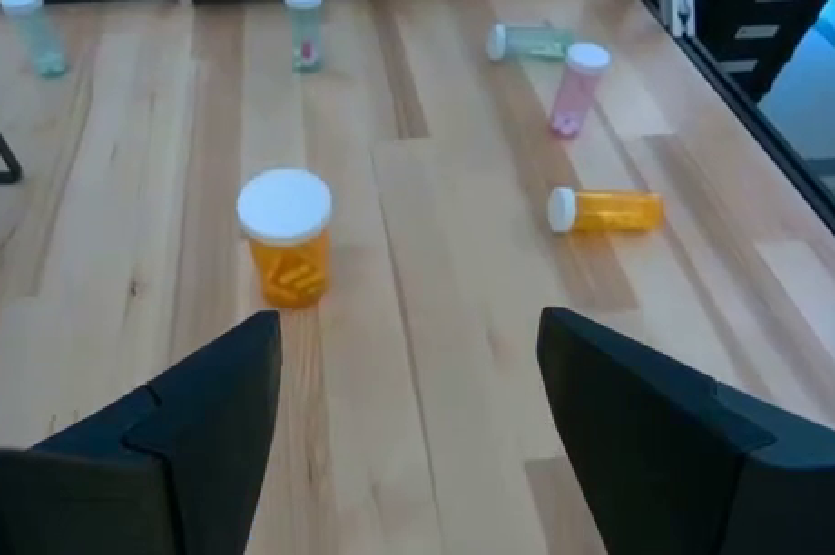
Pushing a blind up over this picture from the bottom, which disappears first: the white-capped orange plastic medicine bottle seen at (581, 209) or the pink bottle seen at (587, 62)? The white-capped orange plastic medicine bottle
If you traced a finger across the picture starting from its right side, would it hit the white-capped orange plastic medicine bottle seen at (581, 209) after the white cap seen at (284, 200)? No
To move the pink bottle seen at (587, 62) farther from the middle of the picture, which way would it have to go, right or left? Right
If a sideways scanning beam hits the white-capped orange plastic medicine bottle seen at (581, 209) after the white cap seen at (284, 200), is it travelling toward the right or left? Right
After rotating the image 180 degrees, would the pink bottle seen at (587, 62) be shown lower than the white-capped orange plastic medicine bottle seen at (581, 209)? Yes
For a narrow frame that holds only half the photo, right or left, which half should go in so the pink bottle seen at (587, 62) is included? Right
